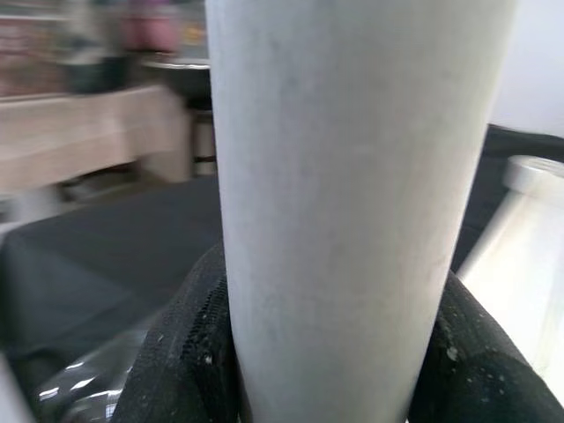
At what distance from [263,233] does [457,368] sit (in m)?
0.04

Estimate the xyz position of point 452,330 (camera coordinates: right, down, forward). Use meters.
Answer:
(0.029, 0.021, 0.060)

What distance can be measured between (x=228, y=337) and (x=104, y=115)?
956mm

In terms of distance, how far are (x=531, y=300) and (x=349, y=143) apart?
0.28 meters

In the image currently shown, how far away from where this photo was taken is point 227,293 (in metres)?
0.07

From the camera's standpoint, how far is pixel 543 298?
25.8cm

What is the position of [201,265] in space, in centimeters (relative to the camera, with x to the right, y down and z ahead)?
(-1.7, 1.2, 7.3)

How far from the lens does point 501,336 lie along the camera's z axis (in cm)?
6.0

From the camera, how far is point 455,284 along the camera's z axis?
2.68 inches

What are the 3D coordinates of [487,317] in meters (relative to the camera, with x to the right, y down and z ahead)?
(0.037, 0.020, 0.063)

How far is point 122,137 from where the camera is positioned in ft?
3.06

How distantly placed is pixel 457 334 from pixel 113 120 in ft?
3.24

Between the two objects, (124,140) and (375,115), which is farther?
(124,140)

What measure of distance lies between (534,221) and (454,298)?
0.36 meters

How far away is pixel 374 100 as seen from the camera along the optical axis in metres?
0.04

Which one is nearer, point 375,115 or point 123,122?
point 375,115

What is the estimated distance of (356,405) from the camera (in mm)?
58

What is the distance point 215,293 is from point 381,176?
0.04 metres

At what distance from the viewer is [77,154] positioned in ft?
2.79

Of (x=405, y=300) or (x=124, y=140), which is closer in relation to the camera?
(x=405, y=300)

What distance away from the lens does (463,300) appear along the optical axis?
0.07m
